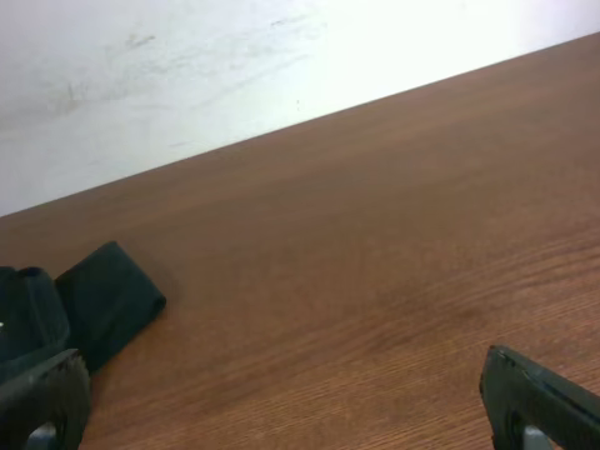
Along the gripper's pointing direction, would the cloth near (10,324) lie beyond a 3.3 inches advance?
yes
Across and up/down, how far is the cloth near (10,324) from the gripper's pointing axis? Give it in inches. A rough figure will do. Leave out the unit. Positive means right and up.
-9, -6
